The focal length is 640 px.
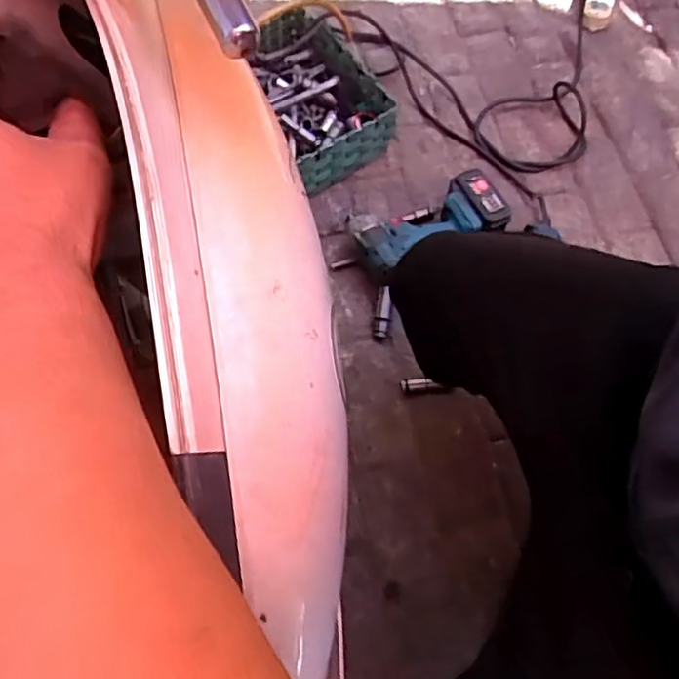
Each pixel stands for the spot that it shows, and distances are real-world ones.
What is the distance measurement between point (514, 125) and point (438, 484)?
2.356 ft

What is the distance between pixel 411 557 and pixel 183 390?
699 mm

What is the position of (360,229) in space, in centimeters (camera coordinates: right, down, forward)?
(3.3, -17.3, 101.5)

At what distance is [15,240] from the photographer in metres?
0.264

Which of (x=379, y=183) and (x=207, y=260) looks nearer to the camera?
(x=207, y=260)

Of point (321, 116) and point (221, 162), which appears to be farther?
point (321, 116)

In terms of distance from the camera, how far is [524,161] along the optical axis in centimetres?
118.0

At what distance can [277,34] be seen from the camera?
47.65 inches

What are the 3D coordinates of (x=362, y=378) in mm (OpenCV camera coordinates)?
(35, 58, 976)

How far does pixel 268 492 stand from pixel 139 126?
0.554 ft

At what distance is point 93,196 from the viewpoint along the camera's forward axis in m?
0.292

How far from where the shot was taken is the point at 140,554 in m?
0.173

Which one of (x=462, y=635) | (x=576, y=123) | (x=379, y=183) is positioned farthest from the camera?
(x=576, y=123)

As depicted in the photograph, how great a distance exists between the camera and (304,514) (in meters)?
0.294

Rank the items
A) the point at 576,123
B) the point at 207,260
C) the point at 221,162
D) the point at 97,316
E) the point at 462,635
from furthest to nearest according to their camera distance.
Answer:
1. the point at 576,123
2. the point at 462,635
3. the point at 221,162
4. the point at 207,260
5. the point at 97,316

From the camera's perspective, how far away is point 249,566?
27.3 centimetres

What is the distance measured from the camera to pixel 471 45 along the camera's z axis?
1.335 metres

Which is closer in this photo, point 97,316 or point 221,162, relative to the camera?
point 97,316

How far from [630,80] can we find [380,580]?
110.3cm

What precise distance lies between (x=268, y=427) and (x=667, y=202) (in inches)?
43.69

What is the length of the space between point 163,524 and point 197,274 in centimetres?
12.4

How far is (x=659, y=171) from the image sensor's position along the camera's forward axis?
1.194 m

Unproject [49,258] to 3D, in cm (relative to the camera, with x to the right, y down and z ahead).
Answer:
(-11.8, -3.3, 26.2)
